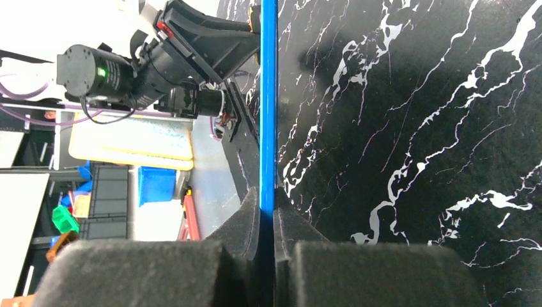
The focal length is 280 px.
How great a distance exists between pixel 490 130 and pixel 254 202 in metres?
0.165

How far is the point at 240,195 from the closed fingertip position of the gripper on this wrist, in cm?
41.4

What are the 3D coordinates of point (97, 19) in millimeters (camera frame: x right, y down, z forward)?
(-461, -362, 725)

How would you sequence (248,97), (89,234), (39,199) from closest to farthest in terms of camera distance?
(248,97) → (89,234) → (39,199)

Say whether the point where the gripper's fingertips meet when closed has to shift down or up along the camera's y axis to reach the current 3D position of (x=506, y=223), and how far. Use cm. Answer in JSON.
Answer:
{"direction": "down", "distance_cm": 2.4}

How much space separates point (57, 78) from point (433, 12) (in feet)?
1.236

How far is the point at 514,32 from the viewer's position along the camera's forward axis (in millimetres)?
168

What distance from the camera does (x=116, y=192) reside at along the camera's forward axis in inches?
102.87

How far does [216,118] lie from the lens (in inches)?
26.74

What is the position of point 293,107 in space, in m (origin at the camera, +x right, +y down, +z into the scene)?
(0.030, -0.070, 0.393)

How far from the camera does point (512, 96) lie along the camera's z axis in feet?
0.551

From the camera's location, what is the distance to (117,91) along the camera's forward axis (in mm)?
326

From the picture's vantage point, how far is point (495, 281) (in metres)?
0.173

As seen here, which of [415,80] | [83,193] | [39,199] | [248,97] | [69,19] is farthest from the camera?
[39,199]

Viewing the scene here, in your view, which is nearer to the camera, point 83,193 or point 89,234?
point 89,234

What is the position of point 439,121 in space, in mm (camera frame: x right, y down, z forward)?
(127, -26, 208)

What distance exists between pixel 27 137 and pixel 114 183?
117.9 cm

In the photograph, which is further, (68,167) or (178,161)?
(68,167)

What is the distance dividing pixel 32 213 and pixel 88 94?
130.17 inches

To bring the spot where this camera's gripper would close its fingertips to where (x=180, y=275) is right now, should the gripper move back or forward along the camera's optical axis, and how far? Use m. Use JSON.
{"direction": "back", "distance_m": 0.117}

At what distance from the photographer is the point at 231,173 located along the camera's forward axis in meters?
0.611

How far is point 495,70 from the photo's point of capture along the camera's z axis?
6.94 inches

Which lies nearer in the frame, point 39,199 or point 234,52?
point 234,52

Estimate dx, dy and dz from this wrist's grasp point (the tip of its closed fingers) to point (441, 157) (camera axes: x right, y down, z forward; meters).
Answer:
(0.135, -0.017, 0.056)

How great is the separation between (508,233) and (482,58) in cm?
11.4

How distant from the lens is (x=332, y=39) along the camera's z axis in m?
0.320

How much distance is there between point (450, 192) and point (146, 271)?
8.68 inches
